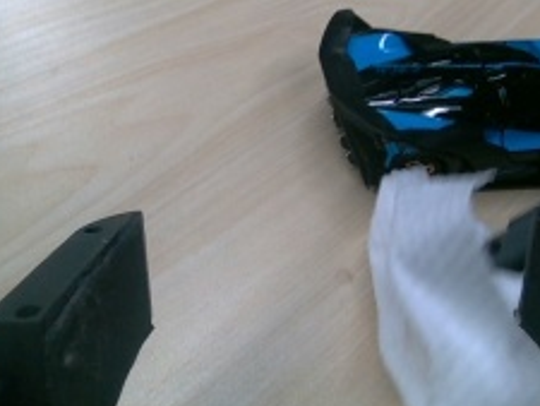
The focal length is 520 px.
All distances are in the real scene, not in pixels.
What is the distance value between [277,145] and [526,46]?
11.6cm

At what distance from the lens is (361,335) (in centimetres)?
15.9

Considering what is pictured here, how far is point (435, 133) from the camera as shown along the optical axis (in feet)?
0.576

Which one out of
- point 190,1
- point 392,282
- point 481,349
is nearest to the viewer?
point 481,349

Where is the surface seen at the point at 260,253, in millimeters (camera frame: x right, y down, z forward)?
(-3, 17, 171)

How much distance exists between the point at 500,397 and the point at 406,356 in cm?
2.5

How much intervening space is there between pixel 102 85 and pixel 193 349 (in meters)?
0.114

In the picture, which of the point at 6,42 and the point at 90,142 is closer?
the point at 90,142

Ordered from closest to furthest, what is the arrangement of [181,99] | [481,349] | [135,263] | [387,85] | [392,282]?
1. [135,263]
2. [481,349]
3. [392,282]
4. [387,85]
5. [181,99]

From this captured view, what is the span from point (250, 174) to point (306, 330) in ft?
0.203

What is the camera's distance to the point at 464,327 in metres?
0.134

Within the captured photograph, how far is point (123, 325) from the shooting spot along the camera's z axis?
3.28 inches

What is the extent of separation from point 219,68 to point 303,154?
5.7 centimetres

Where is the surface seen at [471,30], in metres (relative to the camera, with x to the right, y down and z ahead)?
(0.105, -0.090, 0.267)

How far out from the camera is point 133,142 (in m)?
0.192

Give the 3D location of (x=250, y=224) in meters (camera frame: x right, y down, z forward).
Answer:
(-0.006, 0.007, 0.177)

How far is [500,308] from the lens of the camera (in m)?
0.131

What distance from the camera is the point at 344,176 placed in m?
0.196

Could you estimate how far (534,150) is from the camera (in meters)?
0.188

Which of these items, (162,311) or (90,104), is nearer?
(162,311)

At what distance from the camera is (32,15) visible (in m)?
0.226

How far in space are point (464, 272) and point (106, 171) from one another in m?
0.121
